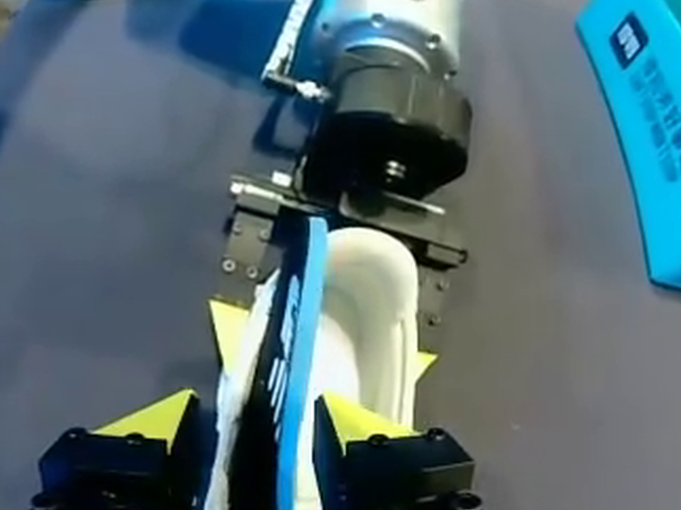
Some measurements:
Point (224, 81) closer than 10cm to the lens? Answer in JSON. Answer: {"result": false}
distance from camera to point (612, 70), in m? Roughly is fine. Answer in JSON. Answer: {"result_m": 0.42}
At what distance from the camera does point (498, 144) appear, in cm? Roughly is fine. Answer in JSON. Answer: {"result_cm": 36}
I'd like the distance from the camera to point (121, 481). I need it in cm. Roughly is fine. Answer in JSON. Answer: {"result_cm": 7}
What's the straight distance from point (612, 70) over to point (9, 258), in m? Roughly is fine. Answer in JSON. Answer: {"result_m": 0.61}
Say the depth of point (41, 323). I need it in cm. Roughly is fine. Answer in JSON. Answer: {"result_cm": 22}
